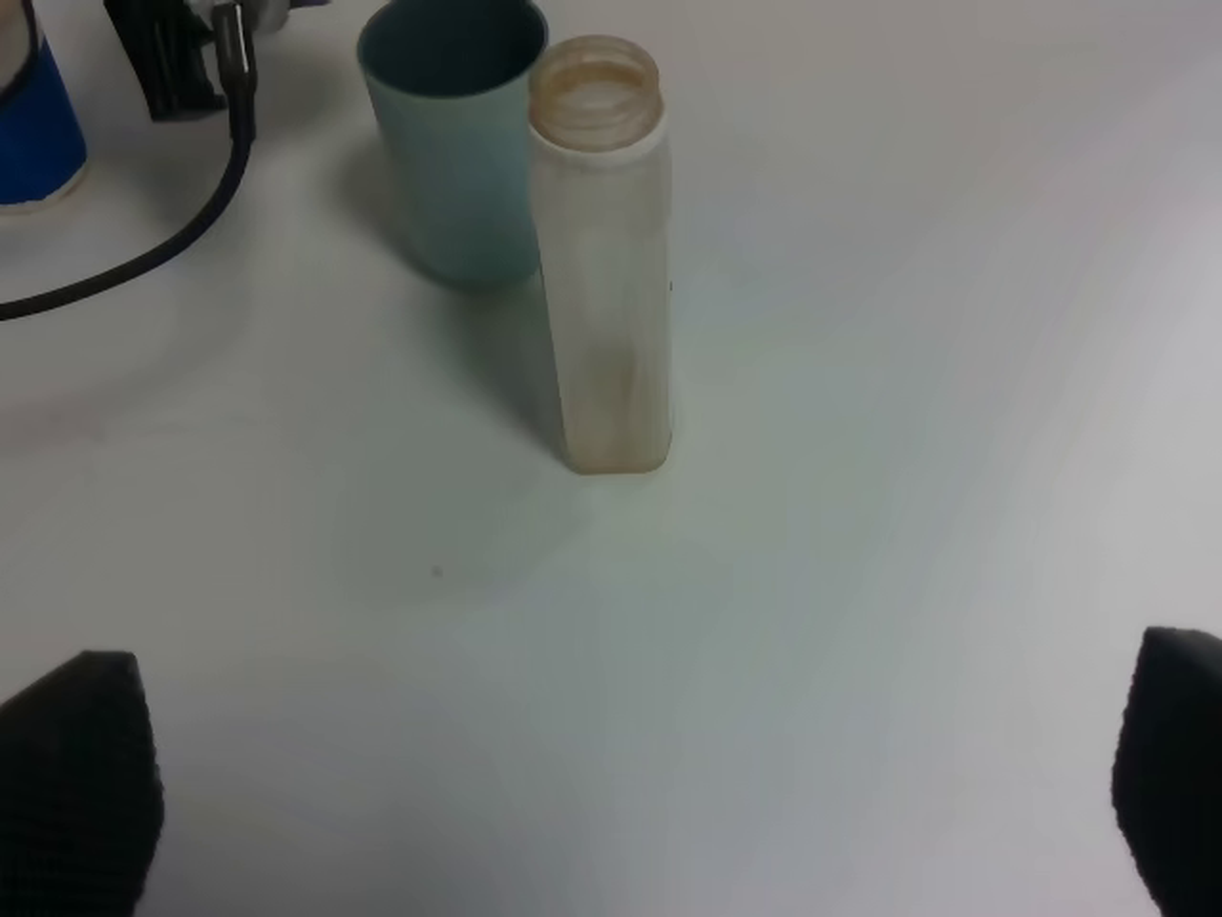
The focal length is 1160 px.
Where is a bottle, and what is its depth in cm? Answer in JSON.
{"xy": [600, 151], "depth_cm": 30.6}
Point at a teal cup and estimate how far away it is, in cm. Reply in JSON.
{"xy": [447, 65], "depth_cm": 45.3}
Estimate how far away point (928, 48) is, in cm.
57.0
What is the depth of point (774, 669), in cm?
36.2
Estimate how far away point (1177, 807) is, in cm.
11.2
